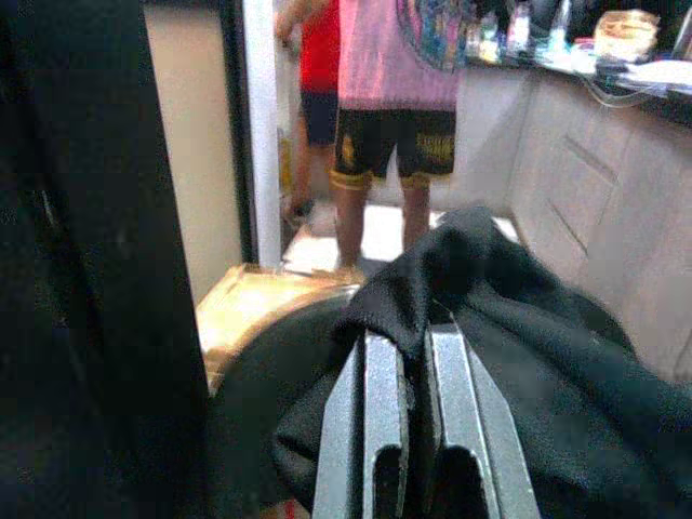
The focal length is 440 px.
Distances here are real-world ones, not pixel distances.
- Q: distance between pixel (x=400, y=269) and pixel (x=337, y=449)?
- 1.9 inches
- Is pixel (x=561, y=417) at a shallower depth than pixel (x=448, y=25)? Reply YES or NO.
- YES
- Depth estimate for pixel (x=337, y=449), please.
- 2.7 inches
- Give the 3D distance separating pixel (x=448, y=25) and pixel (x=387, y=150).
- 12.3 inches
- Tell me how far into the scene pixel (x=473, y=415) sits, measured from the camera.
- 2.8 inches
